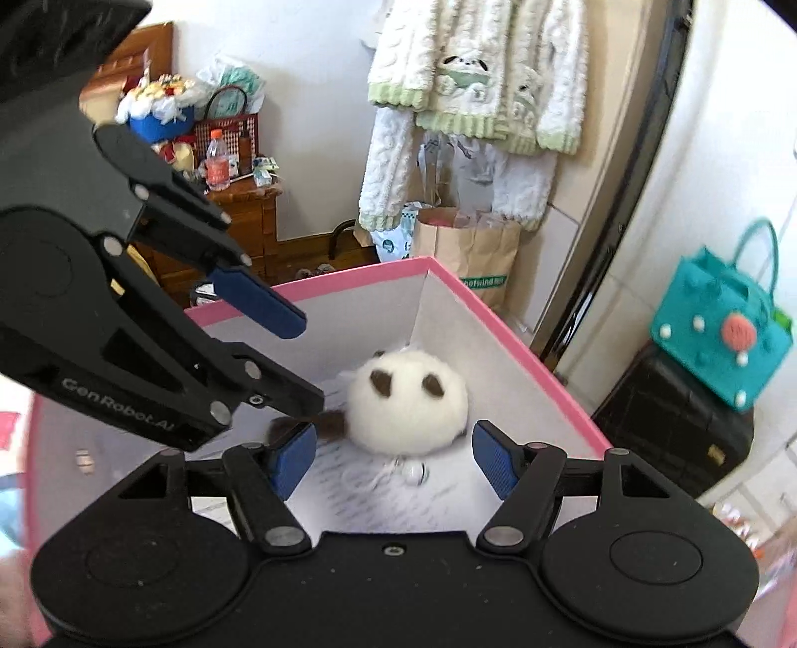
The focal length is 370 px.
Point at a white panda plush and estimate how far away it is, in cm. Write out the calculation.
Pixel: (408, 401)
Edge pixels: (347, 403), (467, 403)
Size in pixels = 467 − 347 = 120 px
Physical size ≈ 8.1 cm
Depth = focal length × physical size ÷ size in pixels = 370 × 8.1 ÷ 120 = 25.0 cm
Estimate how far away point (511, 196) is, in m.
1.029
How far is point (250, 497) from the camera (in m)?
0.068
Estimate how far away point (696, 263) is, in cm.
52.6
